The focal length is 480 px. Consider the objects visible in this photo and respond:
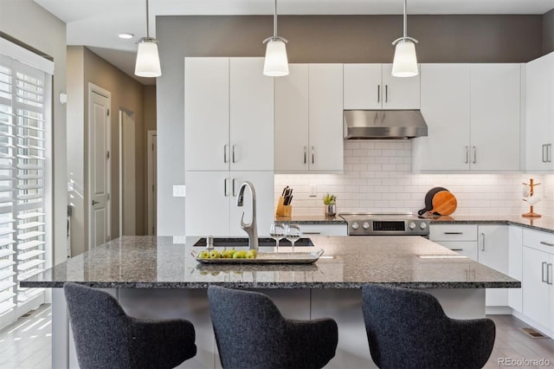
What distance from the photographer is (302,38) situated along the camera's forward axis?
193 inches

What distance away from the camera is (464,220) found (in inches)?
171

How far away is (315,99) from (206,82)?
1020 mm

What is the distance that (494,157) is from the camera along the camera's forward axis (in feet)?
15.0

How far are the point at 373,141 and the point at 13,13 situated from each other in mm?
3469

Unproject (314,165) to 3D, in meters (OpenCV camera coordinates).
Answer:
(0.35, -0.18, 4.54)

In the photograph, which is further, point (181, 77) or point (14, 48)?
point (181, 77)

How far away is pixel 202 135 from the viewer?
14.4 feet

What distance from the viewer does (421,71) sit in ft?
14.8

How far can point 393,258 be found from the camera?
2.45m

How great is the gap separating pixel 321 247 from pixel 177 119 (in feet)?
8.73

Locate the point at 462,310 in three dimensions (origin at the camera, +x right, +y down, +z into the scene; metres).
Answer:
(0.85, 0.57, 2.21)

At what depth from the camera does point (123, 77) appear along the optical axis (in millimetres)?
7559

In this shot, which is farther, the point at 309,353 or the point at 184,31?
the point at 184,31

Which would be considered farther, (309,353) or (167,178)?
(167,178)

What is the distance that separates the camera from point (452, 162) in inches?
179

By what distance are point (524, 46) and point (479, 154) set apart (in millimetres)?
1323

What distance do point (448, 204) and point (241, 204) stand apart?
2895 millimetres

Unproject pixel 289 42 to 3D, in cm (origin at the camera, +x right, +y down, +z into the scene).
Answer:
(13, -143, 488)

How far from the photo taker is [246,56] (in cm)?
494

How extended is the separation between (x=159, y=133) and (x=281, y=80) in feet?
4.50

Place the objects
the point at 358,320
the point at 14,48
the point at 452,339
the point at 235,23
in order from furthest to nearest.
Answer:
the point at 235,23, the point at 14,48, the point at 358,320, the point at 452,339

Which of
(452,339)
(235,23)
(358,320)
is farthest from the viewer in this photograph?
(235,23)
